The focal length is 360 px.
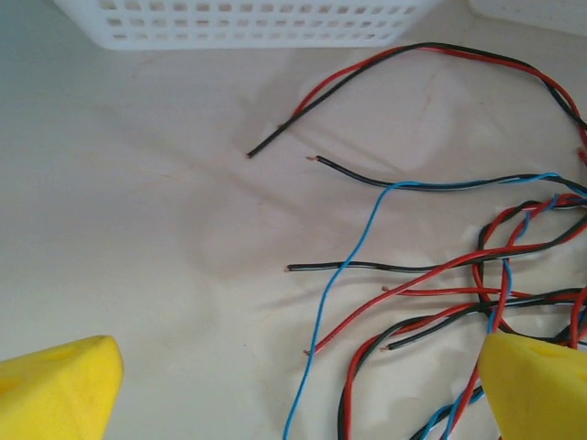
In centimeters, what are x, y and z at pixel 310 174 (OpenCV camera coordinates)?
(1.0, -2.6, 21.0)

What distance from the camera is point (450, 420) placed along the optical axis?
17.9cm

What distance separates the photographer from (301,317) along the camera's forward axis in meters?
0.185

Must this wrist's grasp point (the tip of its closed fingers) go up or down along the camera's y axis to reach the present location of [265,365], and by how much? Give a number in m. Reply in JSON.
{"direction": "down", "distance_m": 0.036}

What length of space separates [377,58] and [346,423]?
22.2cm

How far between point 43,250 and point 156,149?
73 mm

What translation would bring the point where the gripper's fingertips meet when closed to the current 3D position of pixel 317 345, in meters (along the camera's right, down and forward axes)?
(0.010, 0.028, 0.087)

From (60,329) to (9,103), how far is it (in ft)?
0.394

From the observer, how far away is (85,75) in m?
0.198

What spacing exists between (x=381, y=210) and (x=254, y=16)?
0.124 metres

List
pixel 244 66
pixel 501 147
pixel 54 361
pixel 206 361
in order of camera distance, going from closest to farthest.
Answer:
pixel 54 361
pixel 206 361
pixel 244 66
pixel 501 147

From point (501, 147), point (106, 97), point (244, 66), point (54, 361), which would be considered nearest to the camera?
point (54, 361)

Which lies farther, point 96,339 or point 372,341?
point 372,341

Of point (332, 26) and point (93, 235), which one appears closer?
point (93, 235)

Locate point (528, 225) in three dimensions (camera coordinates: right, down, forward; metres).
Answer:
(0.153, 0.004, 0.234)

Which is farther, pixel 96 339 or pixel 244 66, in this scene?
pixel 244 66

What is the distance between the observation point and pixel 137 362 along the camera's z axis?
0.533 ft

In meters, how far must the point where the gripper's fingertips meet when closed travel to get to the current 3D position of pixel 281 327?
0.090

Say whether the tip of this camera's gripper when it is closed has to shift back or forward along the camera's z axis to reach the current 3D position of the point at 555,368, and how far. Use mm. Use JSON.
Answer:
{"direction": "back", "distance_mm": 23}

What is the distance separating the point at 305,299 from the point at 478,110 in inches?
7.28

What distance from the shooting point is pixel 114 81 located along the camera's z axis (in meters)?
0.201

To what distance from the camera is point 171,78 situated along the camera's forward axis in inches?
8.24

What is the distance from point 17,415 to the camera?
62 millimetres

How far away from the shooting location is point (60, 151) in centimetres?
18.3

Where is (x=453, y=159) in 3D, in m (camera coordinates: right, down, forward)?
(0.105, -0.040, 0.237)

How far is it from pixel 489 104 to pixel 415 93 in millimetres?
59

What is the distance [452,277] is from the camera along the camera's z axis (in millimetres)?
210
